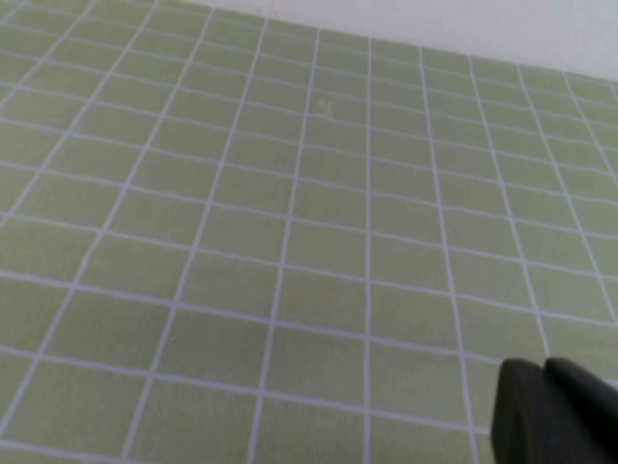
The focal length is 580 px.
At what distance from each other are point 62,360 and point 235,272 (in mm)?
95

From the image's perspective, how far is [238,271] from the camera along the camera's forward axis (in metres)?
0.316

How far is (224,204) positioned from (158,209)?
38 mm

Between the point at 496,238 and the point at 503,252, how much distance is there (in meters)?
0.013

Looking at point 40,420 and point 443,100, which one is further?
point 443,100

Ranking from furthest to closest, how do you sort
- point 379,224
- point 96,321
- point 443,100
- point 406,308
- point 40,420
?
point 443,100 → point 379,224 → point 406,308 → point 96,321 → point 40,420

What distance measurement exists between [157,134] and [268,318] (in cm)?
16.3

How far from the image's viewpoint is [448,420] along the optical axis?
27.6cm

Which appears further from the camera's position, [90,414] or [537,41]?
[537,41]

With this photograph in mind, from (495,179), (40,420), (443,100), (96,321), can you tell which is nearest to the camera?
(40,420)

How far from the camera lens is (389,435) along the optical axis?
10.40 inches

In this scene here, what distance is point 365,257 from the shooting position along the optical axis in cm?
34.3

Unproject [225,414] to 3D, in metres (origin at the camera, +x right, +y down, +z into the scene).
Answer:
(-0.036, 0.074, 0.256)

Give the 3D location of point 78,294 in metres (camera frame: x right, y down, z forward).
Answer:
(-0.110, 0.024, 0.285)

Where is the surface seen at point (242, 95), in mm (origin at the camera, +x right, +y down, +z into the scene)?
(-49, -113, 443)

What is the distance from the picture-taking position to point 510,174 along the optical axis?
0.432 m

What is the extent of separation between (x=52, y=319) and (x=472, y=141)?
327mm

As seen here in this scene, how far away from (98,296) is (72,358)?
0.036m

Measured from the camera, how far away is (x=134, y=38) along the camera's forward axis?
472 millimetres

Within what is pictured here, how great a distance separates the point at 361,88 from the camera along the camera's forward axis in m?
0.484

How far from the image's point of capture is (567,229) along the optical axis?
39.8cm

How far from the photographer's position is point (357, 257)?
0.342 m

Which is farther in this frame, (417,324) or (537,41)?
(537,41)
